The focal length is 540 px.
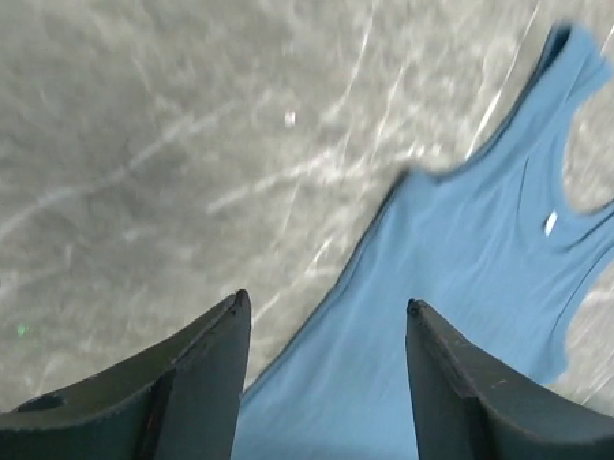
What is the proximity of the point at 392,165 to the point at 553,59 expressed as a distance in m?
0.16

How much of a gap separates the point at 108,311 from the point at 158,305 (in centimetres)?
2.6

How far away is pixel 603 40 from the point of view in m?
0.42

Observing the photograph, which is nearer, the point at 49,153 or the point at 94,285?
the point at 49,153

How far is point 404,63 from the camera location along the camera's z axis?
0.32 metres

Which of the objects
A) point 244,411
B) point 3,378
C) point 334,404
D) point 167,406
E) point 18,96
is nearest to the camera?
point 167,406

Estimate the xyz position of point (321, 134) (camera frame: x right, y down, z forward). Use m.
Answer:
(0.009, -0.055, 0.310)

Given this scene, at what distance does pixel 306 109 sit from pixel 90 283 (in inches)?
5.66

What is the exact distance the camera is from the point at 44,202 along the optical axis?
0.25 metres

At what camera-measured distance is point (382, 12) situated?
0.30 metres

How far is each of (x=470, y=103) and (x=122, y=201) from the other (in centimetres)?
23.7

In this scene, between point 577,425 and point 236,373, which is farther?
point 236,373

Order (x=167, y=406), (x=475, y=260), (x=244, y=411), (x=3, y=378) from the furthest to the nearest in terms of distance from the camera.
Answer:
1. (x=475, y=260)
2. (x=244, y=411)
3. (x=3, y=378)
4. (x=167, y=406)

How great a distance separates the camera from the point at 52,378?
0.913 ft

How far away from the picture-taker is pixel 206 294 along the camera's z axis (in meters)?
0.31

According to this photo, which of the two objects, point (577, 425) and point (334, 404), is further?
point (334, 404)

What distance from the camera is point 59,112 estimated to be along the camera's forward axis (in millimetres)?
236

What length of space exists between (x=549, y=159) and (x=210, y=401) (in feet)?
1.33

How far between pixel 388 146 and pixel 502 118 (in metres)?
0.11

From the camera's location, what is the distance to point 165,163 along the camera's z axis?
0.881 feet

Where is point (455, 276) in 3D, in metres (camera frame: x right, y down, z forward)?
(0.121, 0.038, 0.426)

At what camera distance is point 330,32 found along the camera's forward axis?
0.29 metres

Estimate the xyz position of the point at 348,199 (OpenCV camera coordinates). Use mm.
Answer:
(27, -19, 338)
